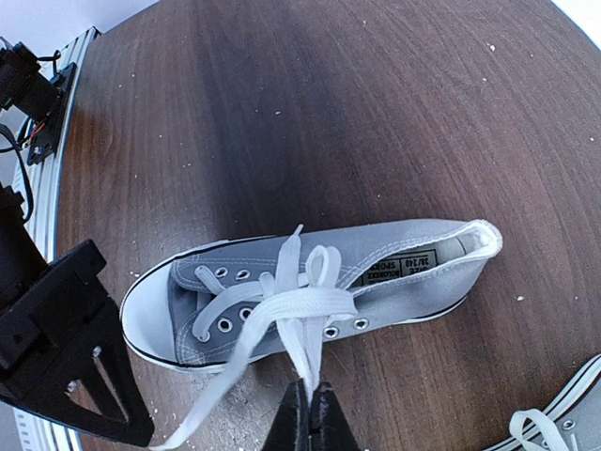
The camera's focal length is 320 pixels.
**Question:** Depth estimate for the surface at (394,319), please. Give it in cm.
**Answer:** About 17 cm

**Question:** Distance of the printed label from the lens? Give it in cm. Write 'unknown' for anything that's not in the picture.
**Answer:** About 16 cm

